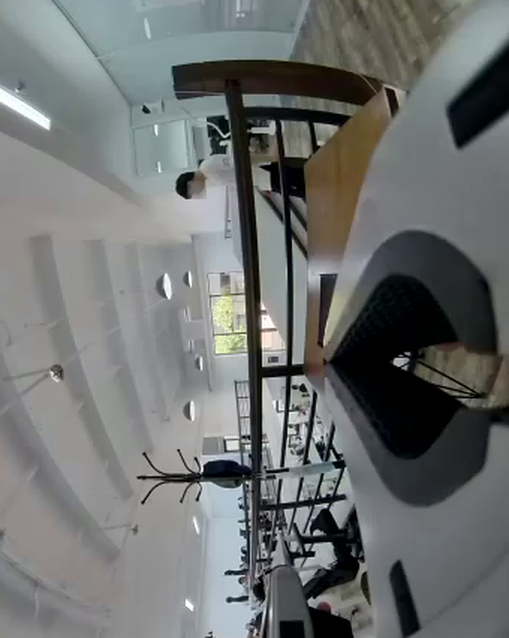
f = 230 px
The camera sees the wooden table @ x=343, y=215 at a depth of 0.73 m.
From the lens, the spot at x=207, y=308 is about 6.19 m away.
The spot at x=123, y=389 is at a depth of 4.81 m.
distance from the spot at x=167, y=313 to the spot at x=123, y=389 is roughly 2.45 m
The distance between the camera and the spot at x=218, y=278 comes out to 6.26 m.
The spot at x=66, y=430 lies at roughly 2.70 m from the camera.
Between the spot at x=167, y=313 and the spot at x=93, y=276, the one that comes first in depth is the spot at x=93, y=276.
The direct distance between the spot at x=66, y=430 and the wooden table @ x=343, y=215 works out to 4.49 m.
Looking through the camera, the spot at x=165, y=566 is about 3.17 m away.
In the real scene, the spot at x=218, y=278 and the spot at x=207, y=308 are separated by 0.89 m, point to point.
